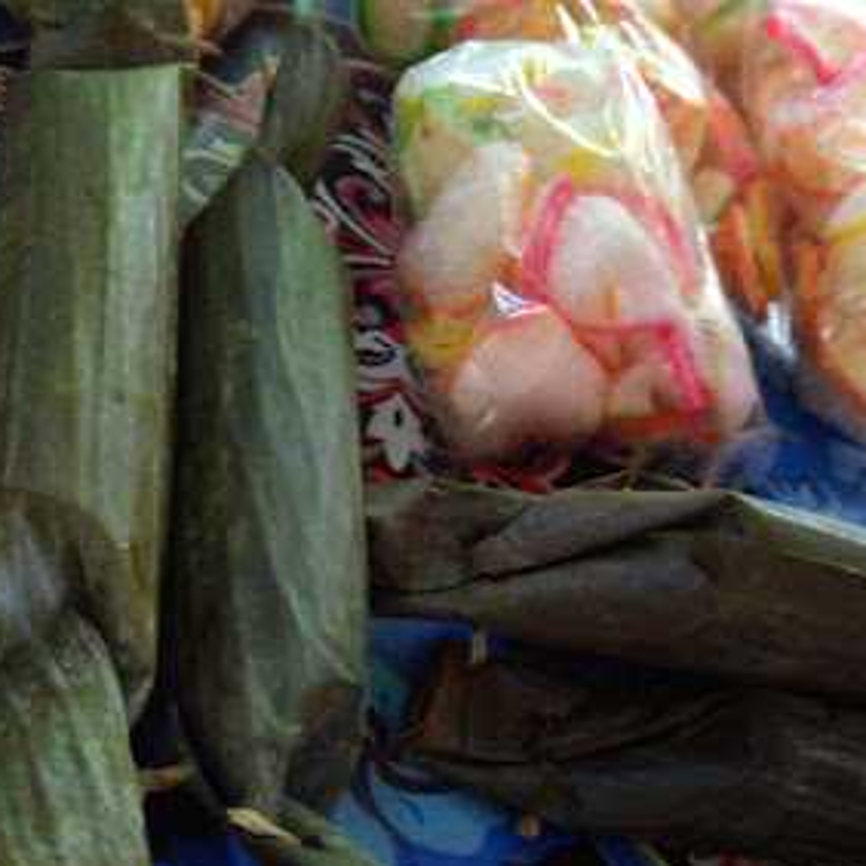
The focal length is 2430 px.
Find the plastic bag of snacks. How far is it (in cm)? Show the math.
Pixel: (557, 259)
Edges: (471, 41), (634, 443)
Apparent size = √((634 - 471)² + (443 - 41)²) = 434 px
Actual size ≈ 12.5 cm
Depth = focal length · actual size / apparent size = 2430 · 12.5 / 434 = 70.0 cm
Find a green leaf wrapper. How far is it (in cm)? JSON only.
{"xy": [44, 554], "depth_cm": 55.0}
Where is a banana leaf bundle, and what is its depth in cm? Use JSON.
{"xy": [280, 523], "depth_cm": 59.3}
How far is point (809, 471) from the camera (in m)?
0.776
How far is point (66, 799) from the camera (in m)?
0.519
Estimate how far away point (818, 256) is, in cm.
77.9
